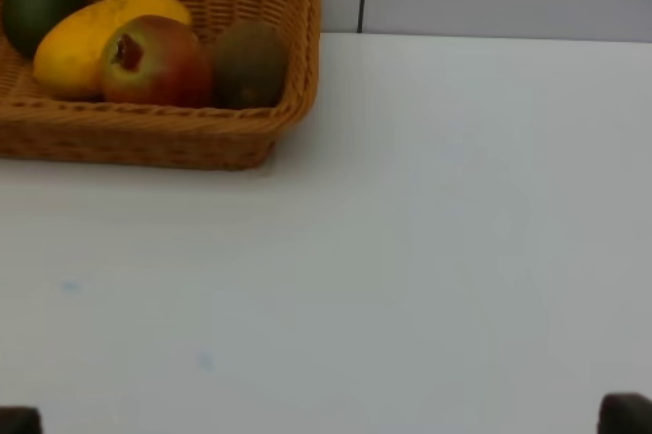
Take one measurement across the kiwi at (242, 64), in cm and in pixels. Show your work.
Physical size: about 5.2 cm
Edge pixels: (213, 64), (286, 64)
Size in the image = 286 - 213 = 73 px
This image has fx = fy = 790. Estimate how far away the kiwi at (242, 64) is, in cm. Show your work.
Depth = focal length * physical size / size in the image = 790 * 5.2 / 73 = 56.3 cm
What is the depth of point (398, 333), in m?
0.465
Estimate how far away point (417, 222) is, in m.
0.528
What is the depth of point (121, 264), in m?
0.497
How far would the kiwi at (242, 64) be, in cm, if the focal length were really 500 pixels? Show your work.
Depth = focal length * physical size / size in the image = 500 * 5.2 / 73 = 35.6 cm
